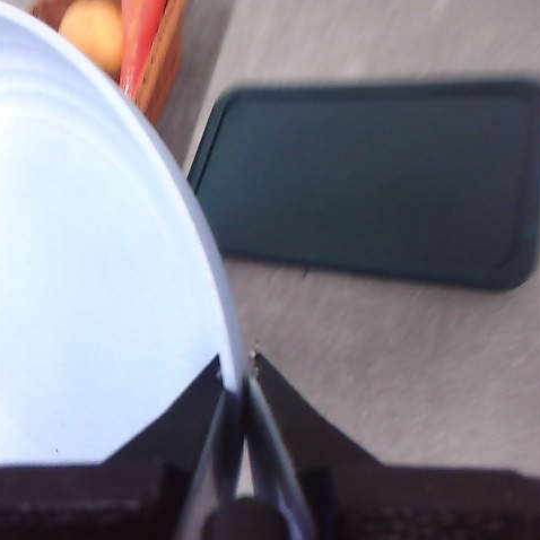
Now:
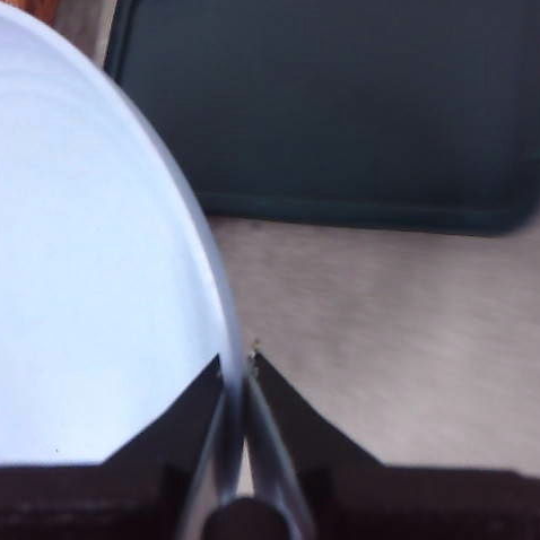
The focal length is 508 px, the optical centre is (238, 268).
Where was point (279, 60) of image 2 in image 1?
[331, 159]
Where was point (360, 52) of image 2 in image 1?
[392, 158]
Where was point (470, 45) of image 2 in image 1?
[474, 159]
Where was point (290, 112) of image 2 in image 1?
[337, 195]
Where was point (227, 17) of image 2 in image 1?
[293, 128]
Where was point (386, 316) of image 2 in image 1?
[406, 347]
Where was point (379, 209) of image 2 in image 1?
[402, 266]
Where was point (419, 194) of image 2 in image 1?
[434, 258]
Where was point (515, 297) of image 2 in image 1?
[506, 337]
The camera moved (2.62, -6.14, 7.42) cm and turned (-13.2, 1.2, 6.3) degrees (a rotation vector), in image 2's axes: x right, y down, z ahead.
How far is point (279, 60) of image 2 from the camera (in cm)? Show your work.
In image 1: (331, 159)
Lens distortion: small
With the camera's turn undone = (331, 159) rotated by (13.2, -1.2, -6.3) degrees = (307, 18)
Disparity in y = 18 - 60 = -42 px
Pixels from centre = 18 - 268 = -250 px
Depth = (focal length * move down - pixels from centre * move ahead) / disparity = (508 * (-6.14) - (-250) * 7.42) / (-42) = (-3119.12 - (-1855)) / (-42) = -1264.12 / (-42) = 30.1 cm
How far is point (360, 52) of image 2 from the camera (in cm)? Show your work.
In image 1: (392, 158)
Lens distortion: small
With the camera's turn undone = (392, 158) rotated by (13.2, -1.2, -6.3) degrees = (372, 10)
Disparity in y = 10 - 52 = -42 px
Pixels from centre = 10 - 268 = -258 px
Depth = (focal length * move down - pixels from centre * move ahead) / disparity = (508 * (-6.14) - (-258) * 7.42) / (-42) = (-3119.12 - (-1914.36)) / (-42) = -1204.76 / (-42) = 28.7 cm
